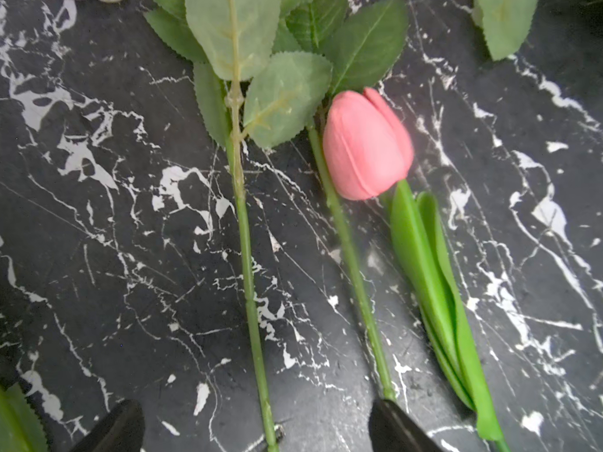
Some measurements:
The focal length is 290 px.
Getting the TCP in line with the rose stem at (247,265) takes 0.6 cm left and 1.5 cm up.
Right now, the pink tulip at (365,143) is 10.6 cm from the gripper tips.
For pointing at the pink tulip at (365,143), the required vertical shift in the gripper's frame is up.
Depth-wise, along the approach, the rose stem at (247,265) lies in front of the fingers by 6.6 cm.
